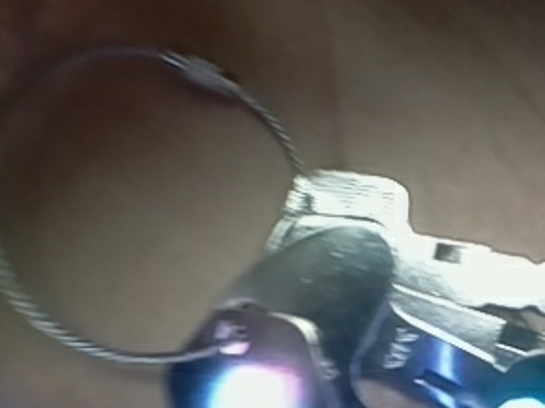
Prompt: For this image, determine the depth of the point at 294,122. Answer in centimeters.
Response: 10.1 cm from the camera.

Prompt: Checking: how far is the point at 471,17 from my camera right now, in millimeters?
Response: It's 103 mm away.

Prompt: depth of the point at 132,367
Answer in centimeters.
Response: Roughly 9.3 cm.

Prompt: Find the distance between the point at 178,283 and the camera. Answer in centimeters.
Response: Depth: 9.6 cm.

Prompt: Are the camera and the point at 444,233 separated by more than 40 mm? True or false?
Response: True

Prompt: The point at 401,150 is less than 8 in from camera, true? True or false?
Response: True

